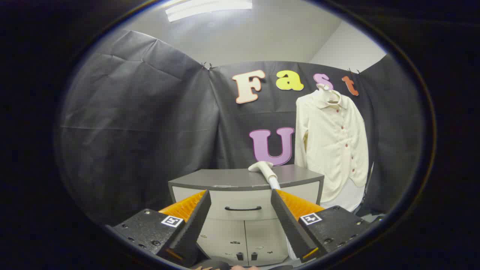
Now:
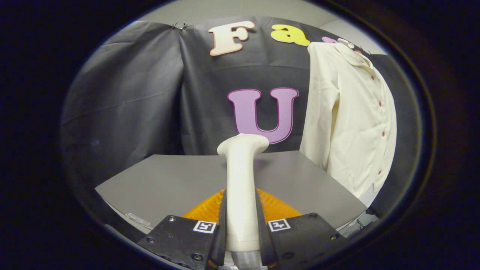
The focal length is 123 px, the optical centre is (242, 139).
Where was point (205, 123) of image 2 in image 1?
[233, 152]
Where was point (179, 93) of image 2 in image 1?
[217, 130]
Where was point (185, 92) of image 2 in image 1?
[220, 130]
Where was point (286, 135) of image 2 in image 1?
[288, 158]
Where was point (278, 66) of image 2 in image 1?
[280, 112]
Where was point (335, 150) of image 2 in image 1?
[309, 158]
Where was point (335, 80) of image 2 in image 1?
[306, 123]
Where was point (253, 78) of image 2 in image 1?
[265, 121]
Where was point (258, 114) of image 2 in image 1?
[269, 146]
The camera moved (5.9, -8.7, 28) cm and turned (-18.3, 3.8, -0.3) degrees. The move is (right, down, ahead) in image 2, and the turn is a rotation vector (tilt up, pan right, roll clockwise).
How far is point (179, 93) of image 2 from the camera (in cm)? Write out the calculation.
Match in image 1: (217, 130)
Lens distortion: too large to triangulate
Depth ≈ 45.6 cm
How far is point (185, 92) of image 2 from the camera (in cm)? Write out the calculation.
Match in image 1: (220, 130)
Lens distortion: too large to triangulate
Depth ≈ 48.2 cm
